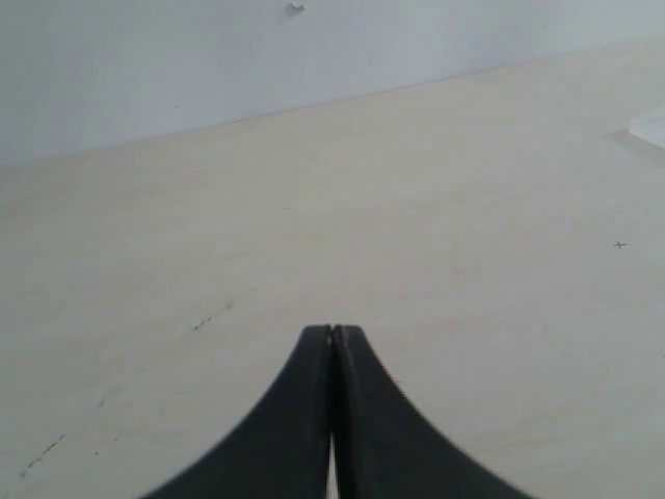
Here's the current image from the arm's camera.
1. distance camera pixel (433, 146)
Approx. 560 millimetres.
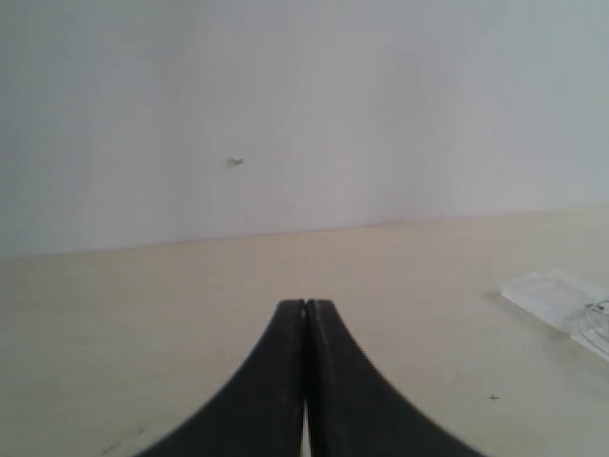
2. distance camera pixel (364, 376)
Approx. 83 millimetres.
